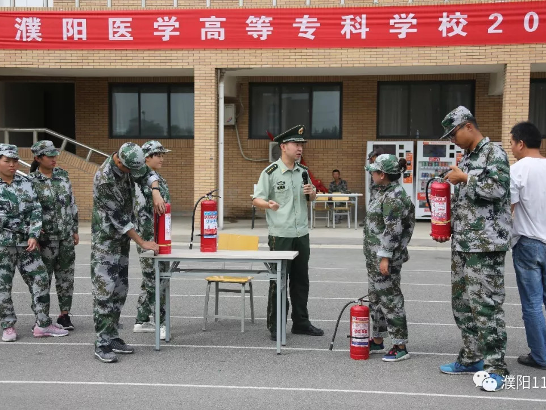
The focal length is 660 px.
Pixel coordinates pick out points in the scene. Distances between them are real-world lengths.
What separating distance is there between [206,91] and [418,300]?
969 centimetres

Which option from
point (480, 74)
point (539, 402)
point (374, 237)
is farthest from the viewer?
point (480, 74)

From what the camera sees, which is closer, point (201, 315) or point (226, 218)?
point (201, 315)

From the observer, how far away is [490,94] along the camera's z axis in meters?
19.5

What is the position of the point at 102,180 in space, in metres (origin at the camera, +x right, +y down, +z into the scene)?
(-1.56, -0.22, 6.06)

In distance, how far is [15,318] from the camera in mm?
7074

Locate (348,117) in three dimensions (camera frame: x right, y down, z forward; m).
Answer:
(2.30, -2.66, 20.28)

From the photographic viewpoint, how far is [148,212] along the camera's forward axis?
7.07 metres

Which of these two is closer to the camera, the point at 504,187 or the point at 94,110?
the point at 504,187

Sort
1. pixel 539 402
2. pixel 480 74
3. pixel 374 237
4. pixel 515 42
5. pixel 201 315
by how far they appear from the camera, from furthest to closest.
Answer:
1. pixel 480 74
2. pixel 515 42
3. pixel 201 315
4. pixel 374 237
5. pixel 539 402

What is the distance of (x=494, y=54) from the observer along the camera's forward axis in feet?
52.4

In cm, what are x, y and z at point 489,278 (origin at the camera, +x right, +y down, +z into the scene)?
(178, 60, 545)

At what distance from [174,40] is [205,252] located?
11.3m

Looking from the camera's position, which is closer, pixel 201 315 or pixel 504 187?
pixel 504 187

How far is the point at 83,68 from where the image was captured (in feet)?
56.2

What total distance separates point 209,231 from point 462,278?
243 cm

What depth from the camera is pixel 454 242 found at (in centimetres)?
565

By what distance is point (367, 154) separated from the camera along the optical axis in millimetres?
19559

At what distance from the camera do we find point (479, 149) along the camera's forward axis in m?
5.57

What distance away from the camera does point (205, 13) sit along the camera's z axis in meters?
16.6

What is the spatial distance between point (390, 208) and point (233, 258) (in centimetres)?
153

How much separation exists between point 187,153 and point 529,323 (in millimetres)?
16122

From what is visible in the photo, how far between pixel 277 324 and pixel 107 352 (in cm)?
162
